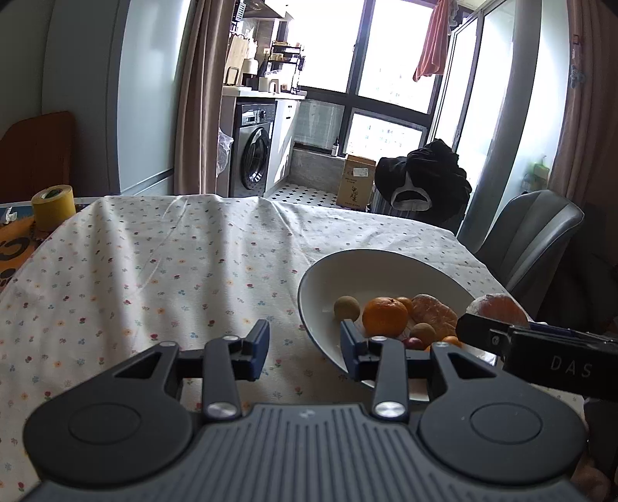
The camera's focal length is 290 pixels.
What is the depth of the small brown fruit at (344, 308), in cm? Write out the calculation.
Real size ≈ 2.6 cm
Edges: (333, 308), (360, 308)
Size in the image = 360 − 333 = 27 px
Distance from the camera = focal length × real size ÷ size in the image = 290 × 2.6 ÷ 27 = 27.9 cm
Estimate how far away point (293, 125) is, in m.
2.531
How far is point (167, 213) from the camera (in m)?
0.416
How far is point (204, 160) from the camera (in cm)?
117.7
